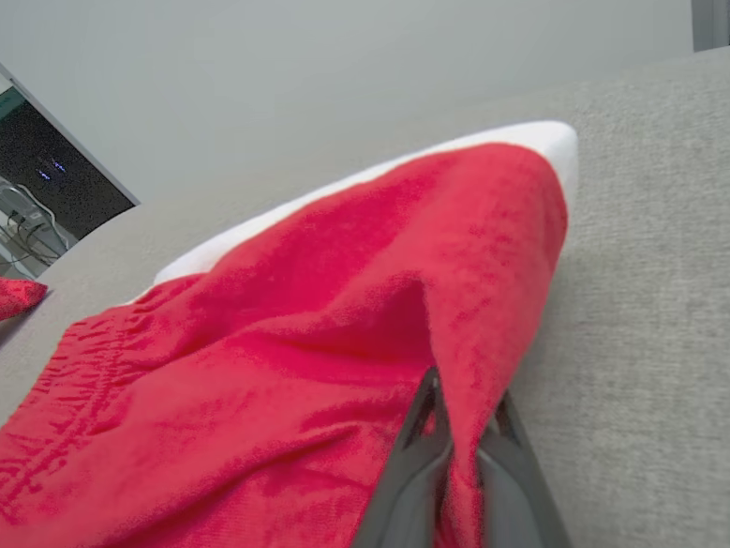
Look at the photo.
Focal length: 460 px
Tell me the depth offset from pixel (17, 337) to pixel (256, 32).
=> 26.0 cm.
Tell me the depth offset from pixel (629, 33) to pixel (52, 132).
=> 107.9 cm.
Tell me the depth offset from pixel (608, 258) to pixel (40, 63).
=> 68.8 cm.
How far into the scene is pixel (653, 240), counting from the camera?
=> 12.6 cm.
Could you tell me how far apart pixel (17, 337) and pixel (629, 33) really are?
=> 59.1 cm.
Estimate the real-world distance between pixel (256, 32) and pixel (608, 258).
=> 61.3 cm.
